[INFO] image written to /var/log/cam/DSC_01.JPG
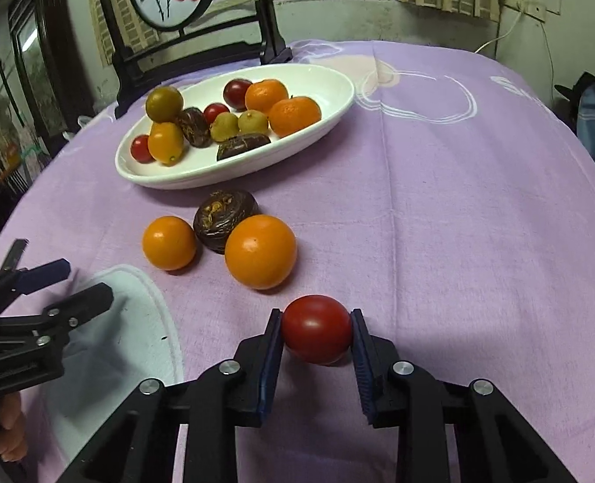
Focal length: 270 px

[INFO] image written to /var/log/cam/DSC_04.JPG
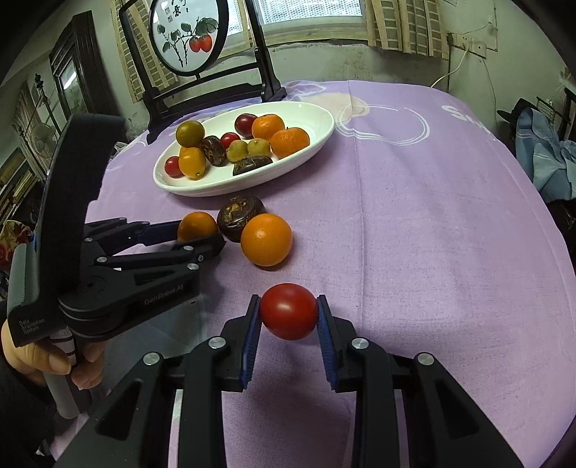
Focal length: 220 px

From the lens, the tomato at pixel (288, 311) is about 4.0 in away.
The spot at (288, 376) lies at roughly 4.6 in from the camera.
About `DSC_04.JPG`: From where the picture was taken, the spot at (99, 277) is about 3.0 in away.
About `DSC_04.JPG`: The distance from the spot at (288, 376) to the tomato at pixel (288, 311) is 1.9 in.
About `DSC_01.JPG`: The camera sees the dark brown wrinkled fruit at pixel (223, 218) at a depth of 6.1 in.
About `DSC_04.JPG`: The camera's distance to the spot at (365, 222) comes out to 6.8 in.
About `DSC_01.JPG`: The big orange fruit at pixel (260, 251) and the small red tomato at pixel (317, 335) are 1.9 in apart.
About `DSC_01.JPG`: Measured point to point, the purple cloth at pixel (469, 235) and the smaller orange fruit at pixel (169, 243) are 7.1 in apart.
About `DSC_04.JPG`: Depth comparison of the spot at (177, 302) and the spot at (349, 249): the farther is the spot at (349, 249).
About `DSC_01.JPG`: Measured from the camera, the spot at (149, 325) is 5.6 in away.
